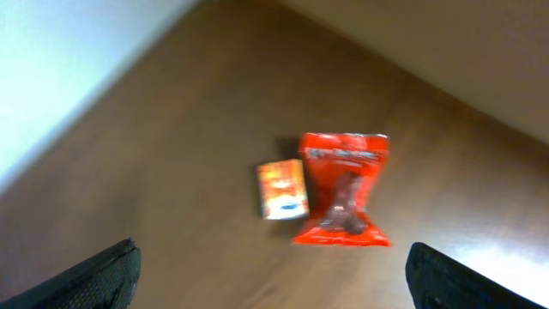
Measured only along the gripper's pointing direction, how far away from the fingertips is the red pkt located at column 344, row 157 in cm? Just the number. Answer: 24.4
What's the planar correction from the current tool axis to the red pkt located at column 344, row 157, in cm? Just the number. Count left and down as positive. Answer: (-8.9, 7.8)
